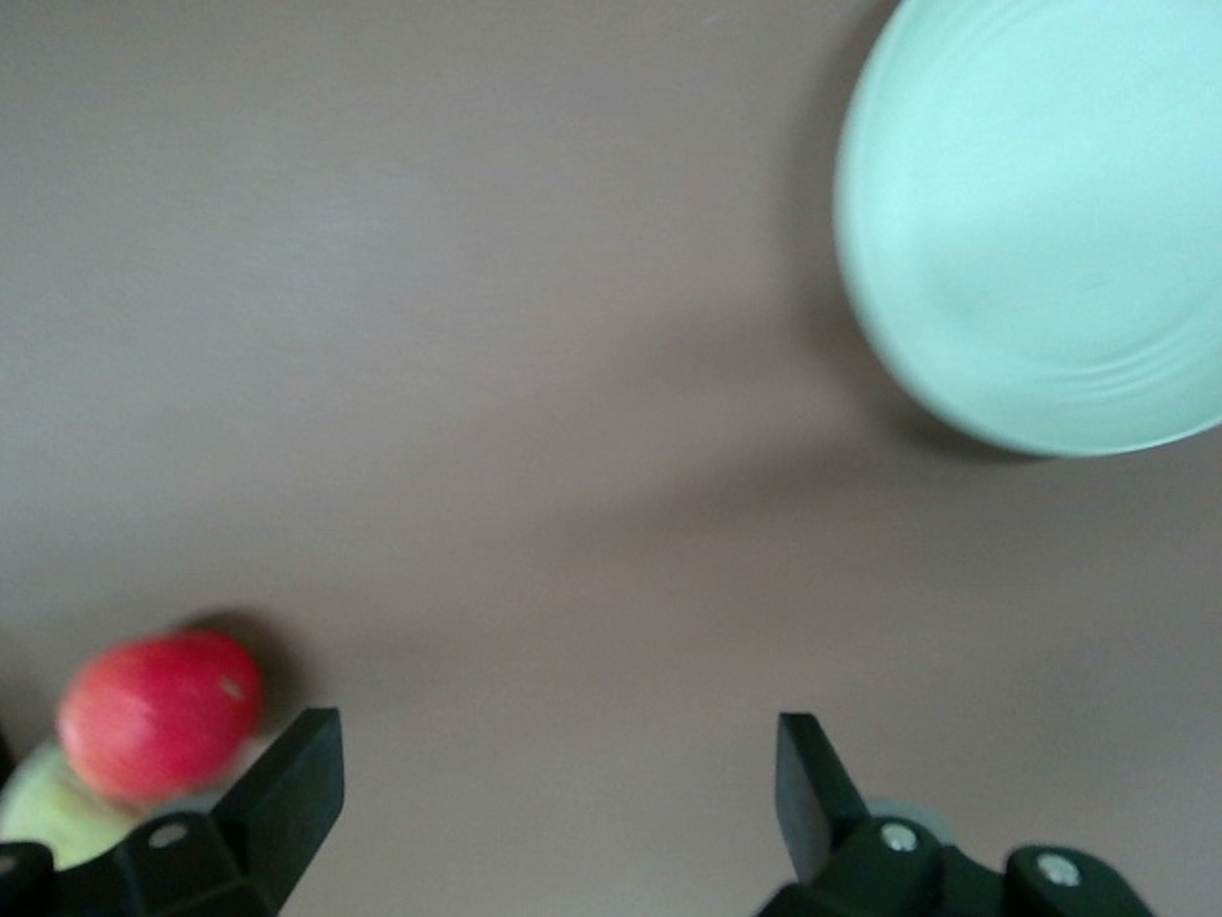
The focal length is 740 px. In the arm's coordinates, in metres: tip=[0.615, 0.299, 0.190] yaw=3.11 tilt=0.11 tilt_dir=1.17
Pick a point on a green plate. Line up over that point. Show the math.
Green plate: at (1028, 172)
Going straight down, the gripper lands at: (605, 498)
Gap right in the image ≈ 0.181 m
Gap up in the image ≈ 0.142 m
Image right, in the arm's axes = (cos(yaw), sin(yaw)) = (cos(3.11), sin(3.11)) = (-1.000, 0.032)
Image up, in the arm's axes = (-sin(yaw), cos(yaw)) = (-0.032, -1.000)
Move = gap right × image right + gap up × image up = 0.181 × (-1.000, 0.032) + 0.142 × (-0.032, -1.000) = (-0.186, -0.136) m
Target = tip + move = (0.615, 0.299) + (-0.186, -0.136) = (0.429, 0.163) m
Length of the move = √((-0.186)² + (-0.136)²) = 0.230 m
Lined up to begin with (within 0.02 m)? 0.230 ≥ 0.02, so no
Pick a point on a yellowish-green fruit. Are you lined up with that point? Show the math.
Yellowish-green fruit: at (48, 807)
Going straight down, the gripper lands at: (605, 498)
Gap right in the image ≈ -0.248 m
Gap up in the image ≈ -0.124 m
Image right, in the arm's axes = (cos(yaw), sin(yaw)) = (cos(3.11), sin(3.11)) = (-1.000, 0.032)
Image up, in the arm's axes = (-sin(yaw), cos(yaw)) = (-0.032, -1.000)
Move = gap right × image right + gap up × image up = -0.248 × (-1.000, 0.032) + (-0.124) × (-0.032, -1.000) = (0.252, 0.116) m
Target = tip + move = (0.615, 0.299) + (0.252, 0.116) = (0.867, 0.415) m
Length of the move = √(0.252² + 0.116²) = 0.277 m
Lined up (within 0.02 m)? 0.277 ≥ 0.02, so no
